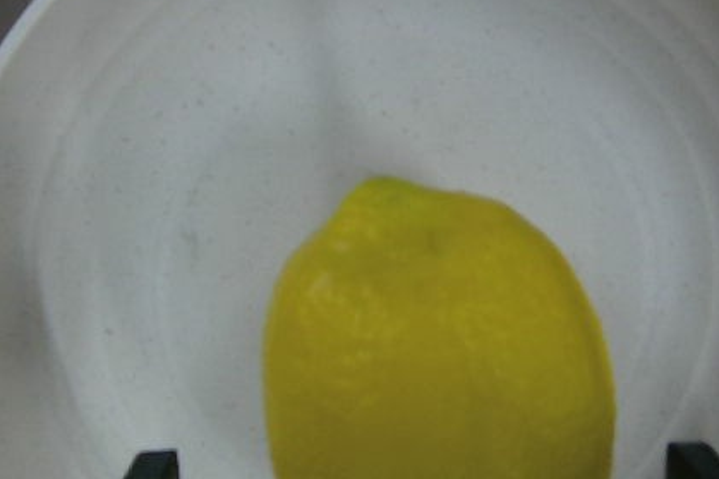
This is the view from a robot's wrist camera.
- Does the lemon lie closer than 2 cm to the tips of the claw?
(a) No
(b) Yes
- (a) No
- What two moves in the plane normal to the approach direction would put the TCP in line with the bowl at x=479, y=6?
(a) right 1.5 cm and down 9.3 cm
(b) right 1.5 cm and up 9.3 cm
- (b) right 1.5 cm and up 9.3 cm
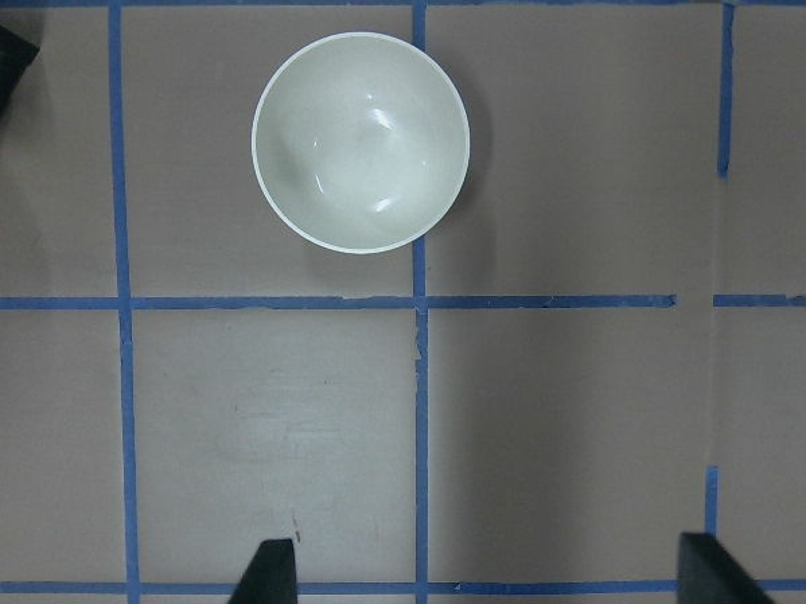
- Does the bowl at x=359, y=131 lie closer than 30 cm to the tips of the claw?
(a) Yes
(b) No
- (b) No
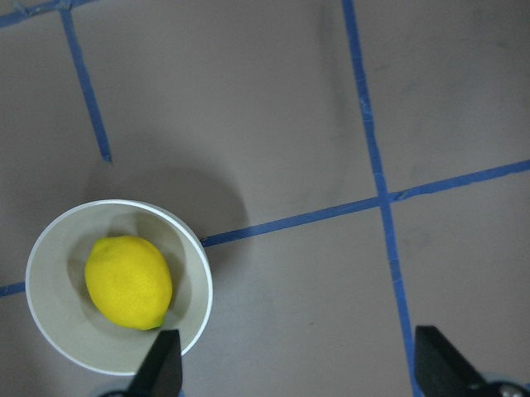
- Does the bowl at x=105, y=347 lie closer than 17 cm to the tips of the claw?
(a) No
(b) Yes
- (a) No
